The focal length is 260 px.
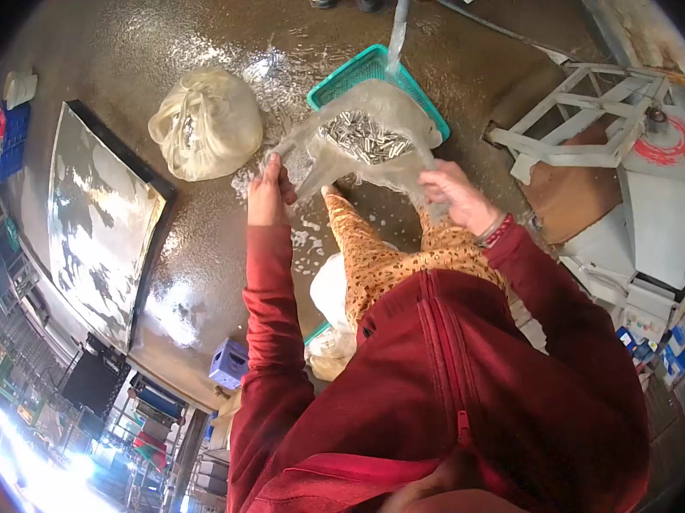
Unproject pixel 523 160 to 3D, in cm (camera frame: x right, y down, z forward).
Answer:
(65.0, -35.0, 73.6)

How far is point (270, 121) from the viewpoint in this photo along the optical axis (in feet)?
3.360

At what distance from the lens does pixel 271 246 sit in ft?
1.034

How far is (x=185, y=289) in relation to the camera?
1538 millimetres

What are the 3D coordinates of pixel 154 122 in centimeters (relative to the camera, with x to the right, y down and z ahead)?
(-88.3, -63.1, 87.1)

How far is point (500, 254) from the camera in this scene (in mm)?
290

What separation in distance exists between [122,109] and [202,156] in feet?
2.671

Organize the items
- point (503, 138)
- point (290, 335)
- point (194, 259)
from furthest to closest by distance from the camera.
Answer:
point (194, 259)
point (503, 138)
point (290, 335)

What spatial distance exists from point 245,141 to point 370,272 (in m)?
0.830

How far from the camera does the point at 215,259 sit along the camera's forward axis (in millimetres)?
1410

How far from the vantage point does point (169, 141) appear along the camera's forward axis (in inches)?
37.25

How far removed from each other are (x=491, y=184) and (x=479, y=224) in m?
1.014

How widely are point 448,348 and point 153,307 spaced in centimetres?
231.0

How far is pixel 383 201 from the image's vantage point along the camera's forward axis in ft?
3.886

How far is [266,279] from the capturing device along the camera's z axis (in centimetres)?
31.8

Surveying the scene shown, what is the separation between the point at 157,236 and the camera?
136.8cm

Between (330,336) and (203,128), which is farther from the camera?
(330,336)

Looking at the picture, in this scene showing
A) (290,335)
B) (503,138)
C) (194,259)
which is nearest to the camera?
(290,335)

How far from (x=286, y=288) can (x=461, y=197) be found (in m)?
0.256

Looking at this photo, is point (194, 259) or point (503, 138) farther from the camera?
point (194, 259)

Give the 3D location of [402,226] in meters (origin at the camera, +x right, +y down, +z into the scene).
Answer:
(0.289, -0.146, 1.253)

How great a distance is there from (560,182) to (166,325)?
2796 millimetres

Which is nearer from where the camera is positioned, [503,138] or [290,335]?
[290,335]
